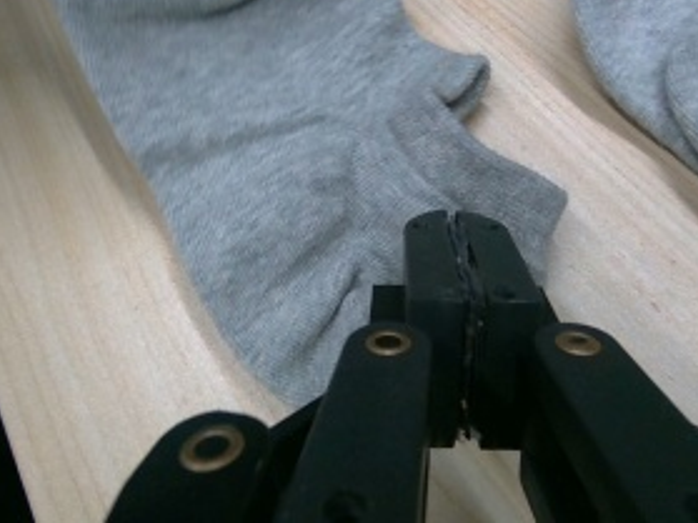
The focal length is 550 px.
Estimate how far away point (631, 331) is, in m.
0.11
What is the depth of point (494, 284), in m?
0.07
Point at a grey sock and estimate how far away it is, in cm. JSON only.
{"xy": [281, 101], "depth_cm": 12.5}
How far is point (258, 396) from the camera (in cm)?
9.8
